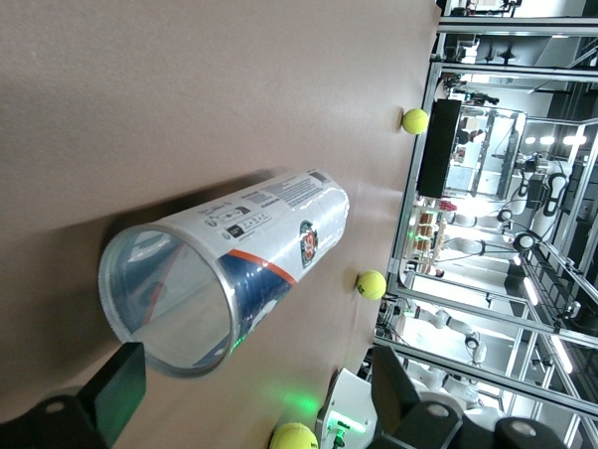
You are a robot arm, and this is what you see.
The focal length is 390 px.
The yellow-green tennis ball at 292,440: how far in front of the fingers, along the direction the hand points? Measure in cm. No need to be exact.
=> 32 cm
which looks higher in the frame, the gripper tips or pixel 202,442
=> The gripper tips
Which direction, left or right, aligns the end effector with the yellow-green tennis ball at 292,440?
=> Right
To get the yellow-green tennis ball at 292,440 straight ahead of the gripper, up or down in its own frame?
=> Down
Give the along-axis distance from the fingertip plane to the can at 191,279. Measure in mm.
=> 81 mm
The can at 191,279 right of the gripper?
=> No
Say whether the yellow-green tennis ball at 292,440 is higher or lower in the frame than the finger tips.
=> Lower
